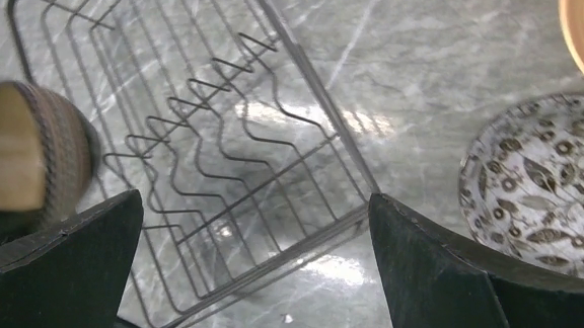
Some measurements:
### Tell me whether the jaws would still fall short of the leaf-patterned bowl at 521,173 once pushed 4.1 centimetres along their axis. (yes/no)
Yes.

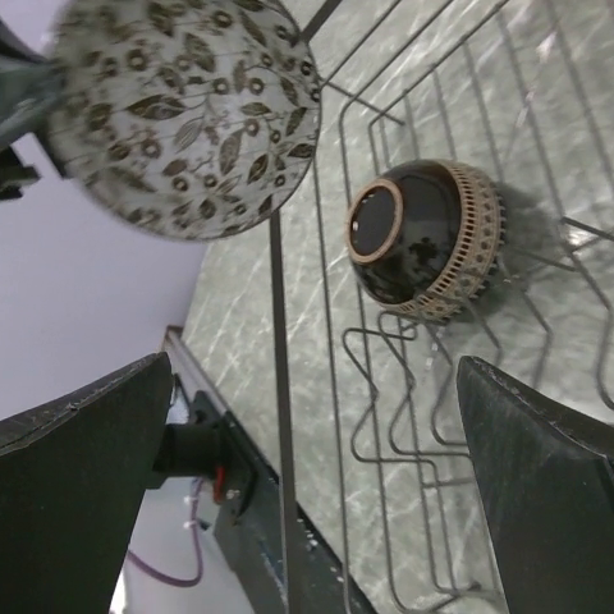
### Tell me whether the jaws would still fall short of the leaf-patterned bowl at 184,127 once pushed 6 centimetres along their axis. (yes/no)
Yes.

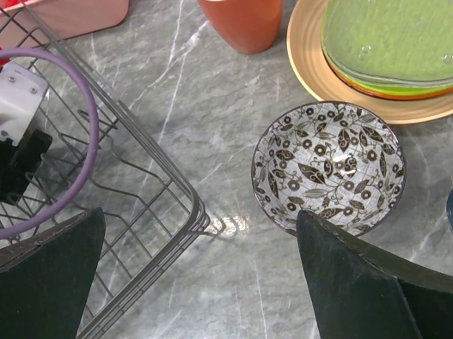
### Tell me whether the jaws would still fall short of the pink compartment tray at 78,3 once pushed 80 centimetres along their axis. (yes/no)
No.

